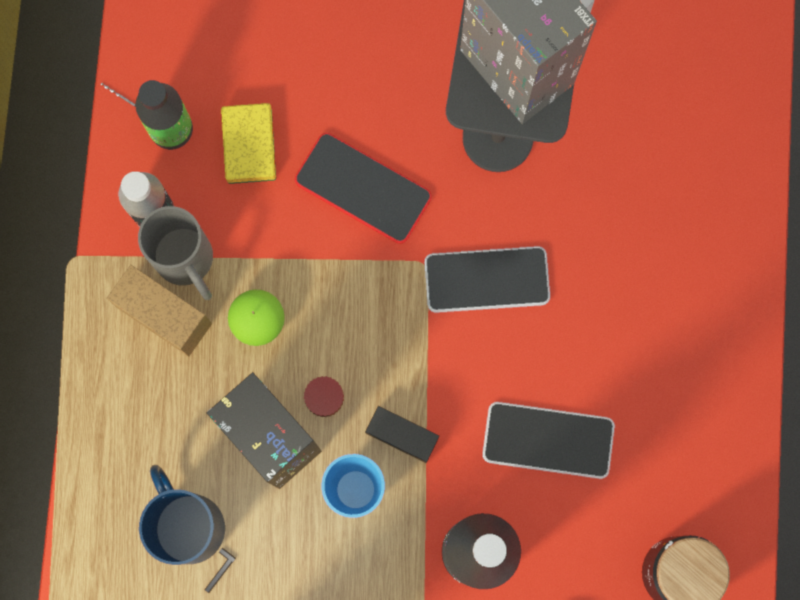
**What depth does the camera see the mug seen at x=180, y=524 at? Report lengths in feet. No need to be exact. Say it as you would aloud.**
Six feet.

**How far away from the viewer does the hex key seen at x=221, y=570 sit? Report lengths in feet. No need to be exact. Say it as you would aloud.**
Six feet.

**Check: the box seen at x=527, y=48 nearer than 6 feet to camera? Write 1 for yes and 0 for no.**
1

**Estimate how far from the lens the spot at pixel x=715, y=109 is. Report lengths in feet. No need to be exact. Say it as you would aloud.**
Six feet.

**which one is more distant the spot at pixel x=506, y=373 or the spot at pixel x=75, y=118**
The spot at pixel x=75, y=118.

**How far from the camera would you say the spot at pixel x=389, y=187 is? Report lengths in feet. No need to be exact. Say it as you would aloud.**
Six feet.

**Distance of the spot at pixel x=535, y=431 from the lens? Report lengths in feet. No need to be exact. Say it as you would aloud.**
Six feet.

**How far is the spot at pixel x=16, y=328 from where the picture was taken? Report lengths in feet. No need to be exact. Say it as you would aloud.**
Eight feet.

